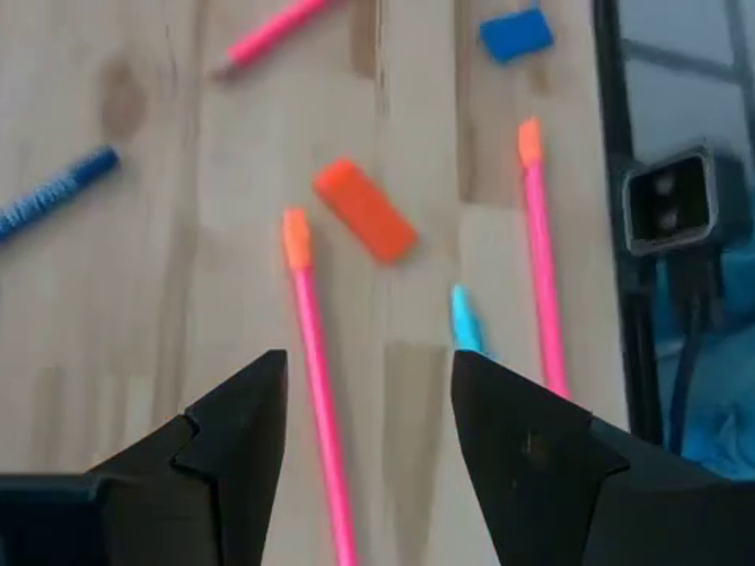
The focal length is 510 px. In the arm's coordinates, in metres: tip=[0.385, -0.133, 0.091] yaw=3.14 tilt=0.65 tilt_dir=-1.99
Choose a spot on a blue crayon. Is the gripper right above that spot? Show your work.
Blue crayon: at (30, 209)
Where the gripper would land: (283, 393)
Error right in the image ≈ -0.098 m
Error up in the image ≈ 0.066 m
Image right, in the arm's axes = (cos(yaw), sin(yaw)) = (cos(3.14), sin(3.14)) = (-1.000, 0.002)
Image up, in the arm's axes = (-sin(yaw), cos(yaw)) = (-0.002, -1.000)
Move = error right × image right + error up × image up = -0.098 × (-1.000, 0.002) + 0.066 × (-0.002, -1.000) = (0.098, -0.066) m
Goal = tip + move = (0.385, -0.133) + (0.098, -0.066) = (0.483, -0.199) m
Distance to move = √(0.098² + (-0.066)²) = 0.118 m
Lined up (within 0.02 m)? 0.118 ≥ 0.02, so no
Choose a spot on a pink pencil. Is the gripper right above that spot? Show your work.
Pink pencil: at (294, 222)
Where the gripper would land: (283, 393)
Error right in the image ≈ 0.002 m
Error up in the image ≈ 0.071 m
Image right, in the arm's axes = (cos(yaw), sin(yaw)) = (cos(3.14), sin(3.14)) = (-1.000, 0.002)
Image up, in the arm's axes = (-sin(yaw), cos(yaw)) = (-0.002, -1.000)
Move = error right × image right + error up × image up = 0.002 × (-1.000, 0.002) + 0.071 × (-0.002, -1.000) = (-0.002, -0.071) m
Goal = tip + move = (0.385, -0.133) + (-0.002, -0.071) = (0.383, -0.204) m
Distance to move = √((-0.002)² + (-0.071)²) = 0.071 m
Lined up (within 0.02 m)? 0.071 ≥ 0.02, so no
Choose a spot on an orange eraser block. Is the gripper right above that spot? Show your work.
Orange eraser block: at (348, 191)
Where the gripper would land: (283, 393)
Error right in the image ≈ 0.026 m
Error up in the image ≈ 0.088 m
Image right, in the arm's axes = (cos(yaw), sin(yaw)) = (cos(3.14), sin(3.14)) = (-1.000, 0.002)
Image up, in the arm's axes = (-sin(yaw), cos(yaw)) = (-0.002, -1.000)
Move = error right × image right + error up × image up = 0.026 × (-1.000, 0.002) + 0.088 × (-0.002, -1.000) = (-0.026, -0.088) m
Goal = tip + move = (0.385, -0.133) + (-0.026, -0.088) = (0.359, -0.221) m
Distance to move = √((-0.026)² + (-0.088)²) = 0.092 m
Lined up (within 0.02 m)? 0.092 ≥ 0.02, so no
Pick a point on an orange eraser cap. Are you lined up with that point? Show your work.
Orange eraser cap: at (529, 132)
Where the gripper would land: (283, 393)
Error right in the image ≈ 0.129 m
Error up in the image ≈ 0.135 m
Image right, in the arm's axes = (cos(yaw), sin(yaw)) = (cos(3.14), sin(3.14)) = (-1.000, 0.002)
Image up, in the arm's axes = (-sin(yaw), cos(yaw)) = (-0.002, -1.000)
Move = error right × image right + error up × image up = 0.129 × (-1.000, 0.002) + 0.135 × (-0.002, -1.000) = (-0.129, -0.135) m
Goal = tip + move = (0.385, -0.133) + (-0.129, -0.135) = (0.256, -0.268) m
Distance to move = √((-0.129)² + (-0.135)²) = 0.187 m
Lined up (within 0.02 m)? 0.187 ≥ 0.02, so no
